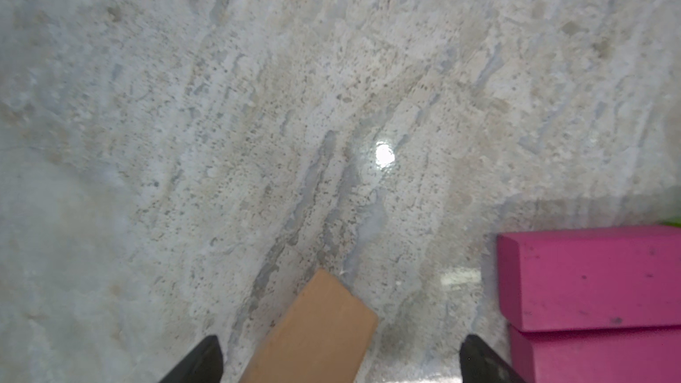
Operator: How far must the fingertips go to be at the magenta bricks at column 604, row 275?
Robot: 3.4 in
